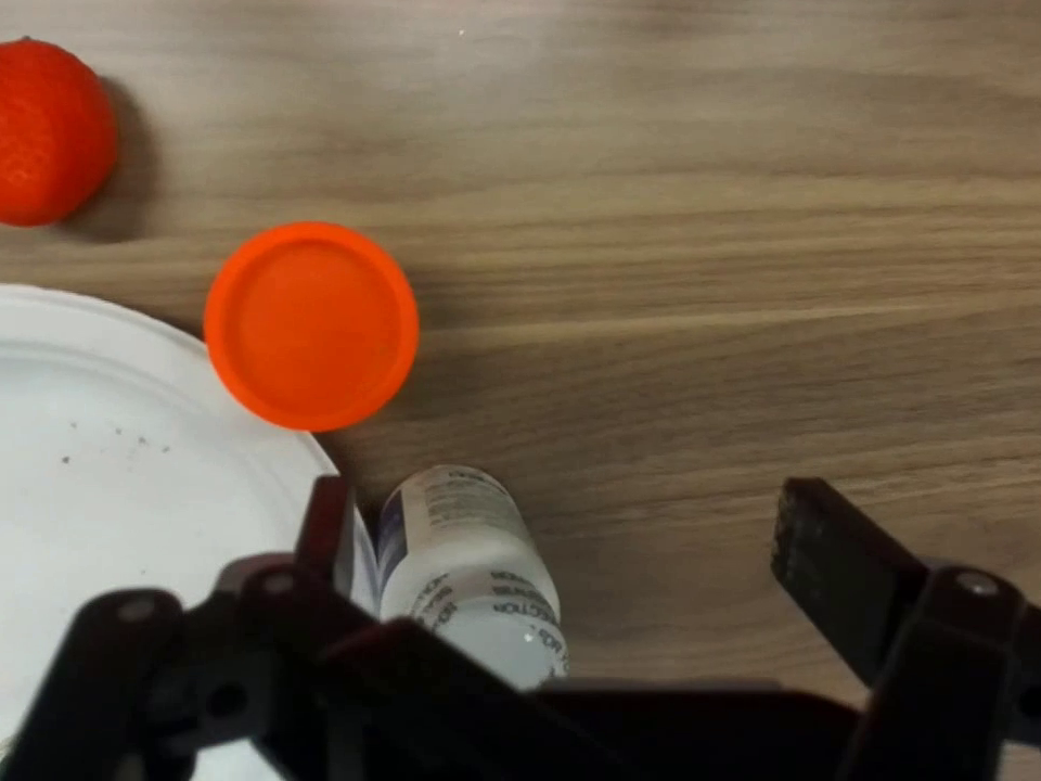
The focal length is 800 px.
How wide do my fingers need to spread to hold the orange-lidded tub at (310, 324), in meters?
0.050
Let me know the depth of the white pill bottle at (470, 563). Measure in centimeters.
19.0
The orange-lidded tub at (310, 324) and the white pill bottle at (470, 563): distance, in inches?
2.7
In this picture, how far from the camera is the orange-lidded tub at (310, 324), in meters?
0.192
